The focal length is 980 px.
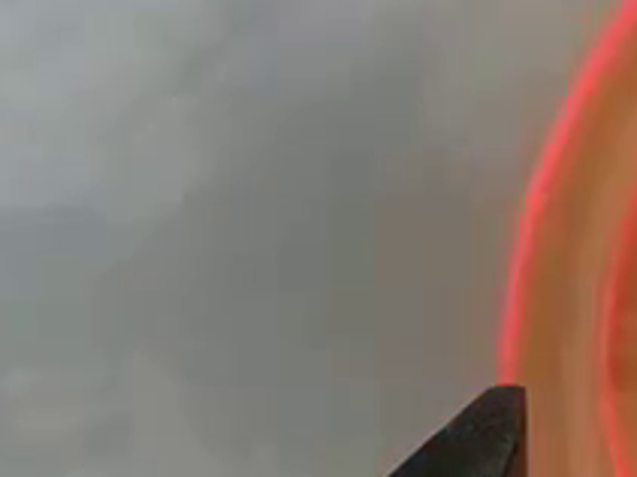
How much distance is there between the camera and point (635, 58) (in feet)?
0.440

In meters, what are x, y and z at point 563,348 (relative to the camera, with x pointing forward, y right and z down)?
(0.138, 0.035, 0.016)

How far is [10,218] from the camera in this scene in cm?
13.7

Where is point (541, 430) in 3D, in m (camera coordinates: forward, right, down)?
(0.139, 0.033, 0.028)

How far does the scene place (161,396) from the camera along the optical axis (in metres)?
0.142

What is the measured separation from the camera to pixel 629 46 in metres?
0.134

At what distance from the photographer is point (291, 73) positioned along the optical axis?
13.5cm

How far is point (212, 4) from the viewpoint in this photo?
0.438 feet

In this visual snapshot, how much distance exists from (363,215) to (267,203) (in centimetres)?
1.3

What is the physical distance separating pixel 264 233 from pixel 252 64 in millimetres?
23

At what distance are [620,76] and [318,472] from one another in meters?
0.072

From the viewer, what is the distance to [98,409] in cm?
14.2

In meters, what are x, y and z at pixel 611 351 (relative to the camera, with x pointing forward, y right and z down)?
(0.138, 0.043, 0.017)

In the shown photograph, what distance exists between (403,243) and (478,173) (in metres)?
0.015

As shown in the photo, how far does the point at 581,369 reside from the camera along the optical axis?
0.138m

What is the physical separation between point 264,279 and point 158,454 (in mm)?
29

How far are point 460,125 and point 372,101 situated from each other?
13 mm

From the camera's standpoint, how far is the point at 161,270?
0.139m
